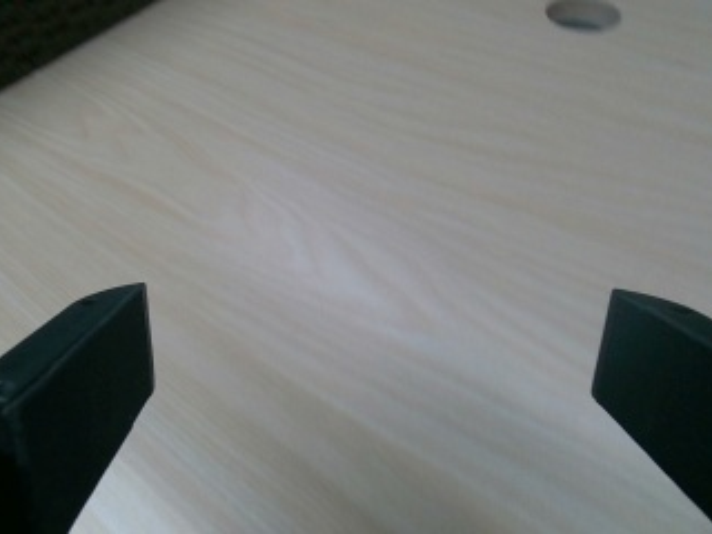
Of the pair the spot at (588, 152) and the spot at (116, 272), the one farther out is the spot at (588, 152).
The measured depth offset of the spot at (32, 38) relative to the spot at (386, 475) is 145 millimeters.
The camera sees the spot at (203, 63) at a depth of 330 millimeters.
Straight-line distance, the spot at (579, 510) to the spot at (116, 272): 214 millimeters.
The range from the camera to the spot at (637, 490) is 169 millimeters.
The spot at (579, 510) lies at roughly 165 millimeters from the camera.
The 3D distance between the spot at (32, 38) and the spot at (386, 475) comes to 360 millimeters.
